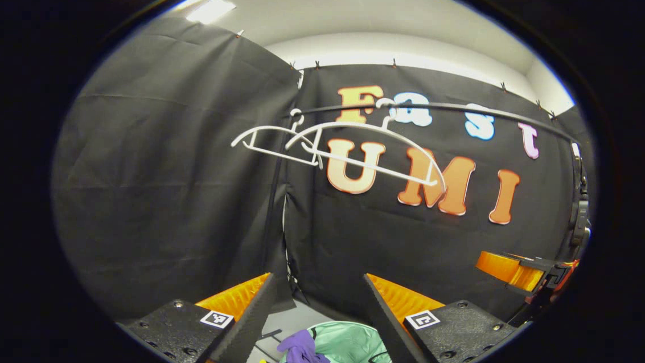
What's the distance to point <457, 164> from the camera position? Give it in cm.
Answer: Roughly 69.7 cm
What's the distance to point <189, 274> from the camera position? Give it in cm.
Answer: Roughly 54.9 cm
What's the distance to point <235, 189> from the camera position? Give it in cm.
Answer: Roughly 82.1 cm
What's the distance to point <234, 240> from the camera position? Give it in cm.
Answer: Roughly 80.7 cm
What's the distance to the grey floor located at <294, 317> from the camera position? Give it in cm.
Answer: Roughly 82.5 cm
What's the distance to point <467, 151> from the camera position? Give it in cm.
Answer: Roughly 67.2 cm
